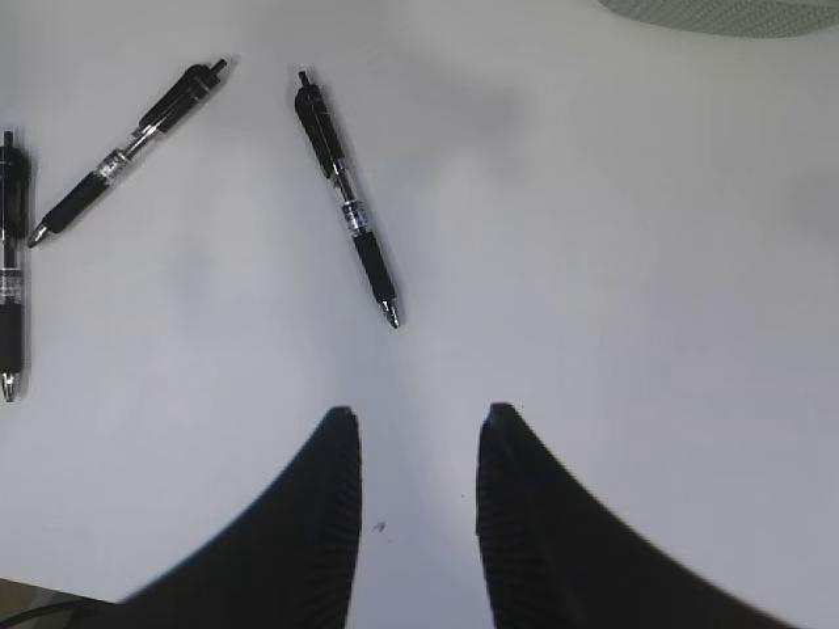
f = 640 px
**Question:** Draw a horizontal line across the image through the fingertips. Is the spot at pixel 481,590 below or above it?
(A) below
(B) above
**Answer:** (A)

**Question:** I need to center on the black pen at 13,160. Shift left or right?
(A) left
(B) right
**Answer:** (A)

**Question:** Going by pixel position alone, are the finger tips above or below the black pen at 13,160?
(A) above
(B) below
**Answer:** (B)

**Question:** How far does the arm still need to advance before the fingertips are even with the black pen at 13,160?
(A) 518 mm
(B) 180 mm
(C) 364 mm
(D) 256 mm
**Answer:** (D)

